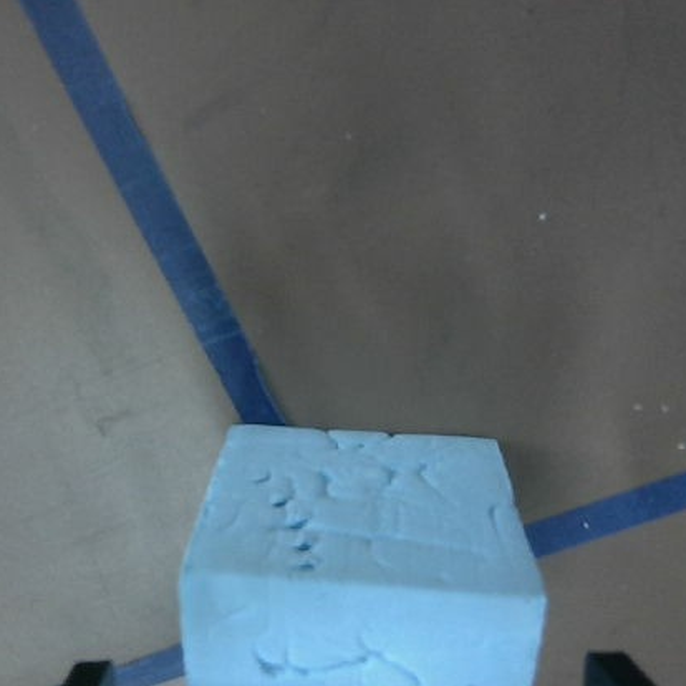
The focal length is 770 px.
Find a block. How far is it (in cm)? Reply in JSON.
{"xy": [360, 587], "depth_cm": 12.3}
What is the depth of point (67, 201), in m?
0.16
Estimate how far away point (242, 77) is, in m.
0.14
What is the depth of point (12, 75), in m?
0.15
